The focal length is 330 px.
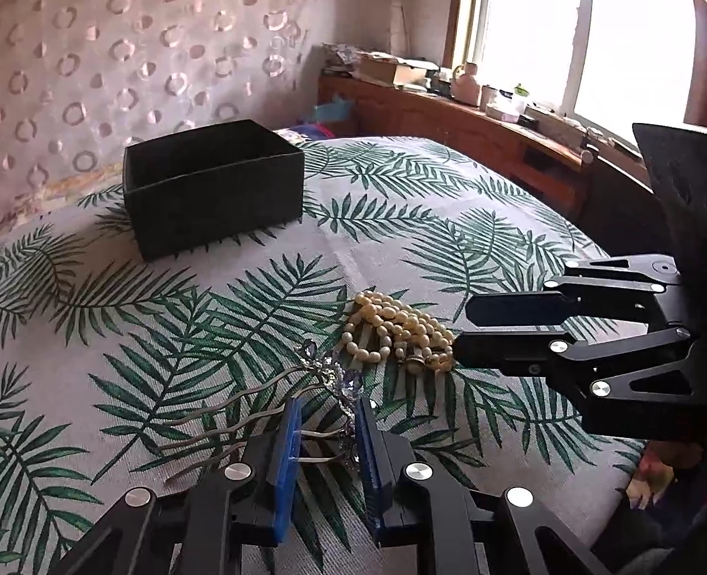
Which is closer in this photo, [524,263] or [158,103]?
[524,263]

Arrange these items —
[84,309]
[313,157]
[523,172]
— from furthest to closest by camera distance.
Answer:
[523,172]
[313,157]
[84,309]

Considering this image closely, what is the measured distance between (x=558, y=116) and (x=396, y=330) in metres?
1.697

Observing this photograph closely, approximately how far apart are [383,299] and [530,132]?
1.476 metres

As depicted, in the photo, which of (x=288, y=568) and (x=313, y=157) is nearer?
(x=288, y=568)

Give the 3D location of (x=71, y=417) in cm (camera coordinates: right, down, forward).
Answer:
(-14.0, 6.0, 11.0)

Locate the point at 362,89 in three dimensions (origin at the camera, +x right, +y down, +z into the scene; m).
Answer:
(0.074, -1.185, 1.730)

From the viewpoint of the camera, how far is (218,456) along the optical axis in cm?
11.6

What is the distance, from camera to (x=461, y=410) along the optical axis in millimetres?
148

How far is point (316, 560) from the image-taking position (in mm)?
90

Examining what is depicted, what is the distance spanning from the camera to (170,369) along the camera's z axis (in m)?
0.144

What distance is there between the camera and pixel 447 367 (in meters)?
0.164

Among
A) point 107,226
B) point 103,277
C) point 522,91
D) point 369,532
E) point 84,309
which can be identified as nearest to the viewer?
point 369,532

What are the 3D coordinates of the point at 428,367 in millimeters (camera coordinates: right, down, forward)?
(39, 41, 165)

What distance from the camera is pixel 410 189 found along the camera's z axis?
33.0cm

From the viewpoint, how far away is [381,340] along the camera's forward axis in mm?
172

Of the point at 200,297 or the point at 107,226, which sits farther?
the point at 107,226

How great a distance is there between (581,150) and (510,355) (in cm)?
158.7

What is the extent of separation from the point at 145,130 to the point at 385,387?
2.124 m

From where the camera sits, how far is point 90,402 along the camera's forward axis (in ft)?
0.393

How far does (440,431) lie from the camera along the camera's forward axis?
13.8 cm

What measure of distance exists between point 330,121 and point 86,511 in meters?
2.000

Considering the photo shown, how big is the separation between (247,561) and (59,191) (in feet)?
4.754
